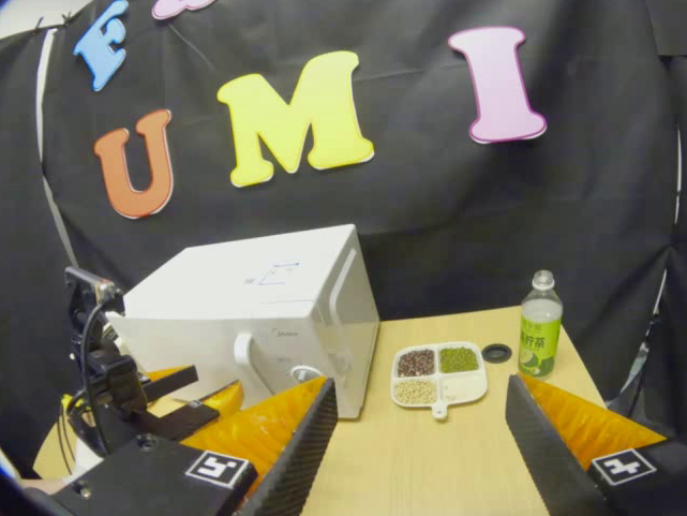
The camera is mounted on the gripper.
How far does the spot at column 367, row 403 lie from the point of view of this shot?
Approx. 528 mm.
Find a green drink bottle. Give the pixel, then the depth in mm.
column 540, row 324, 411 mm
